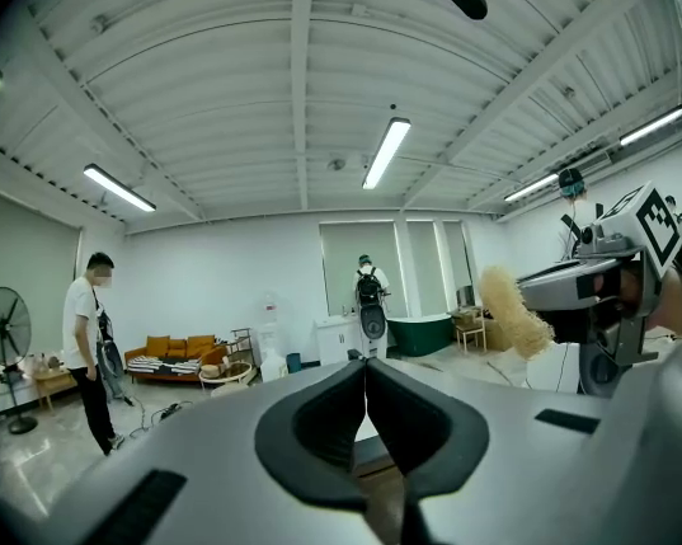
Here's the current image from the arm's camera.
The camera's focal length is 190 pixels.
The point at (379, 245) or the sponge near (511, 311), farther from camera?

The point at (379, 245).

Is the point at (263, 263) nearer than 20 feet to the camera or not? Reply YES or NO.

YES.

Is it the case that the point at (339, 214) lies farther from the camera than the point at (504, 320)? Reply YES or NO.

YES.

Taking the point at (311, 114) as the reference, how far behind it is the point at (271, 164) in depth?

2.1 feet.

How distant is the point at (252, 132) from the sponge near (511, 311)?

7.6 feet.

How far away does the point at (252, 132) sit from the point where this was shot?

5.2 feet.

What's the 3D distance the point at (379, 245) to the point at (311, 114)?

8.7 feet.

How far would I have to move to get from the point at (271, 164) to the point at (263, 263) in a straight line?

5.4 feet.

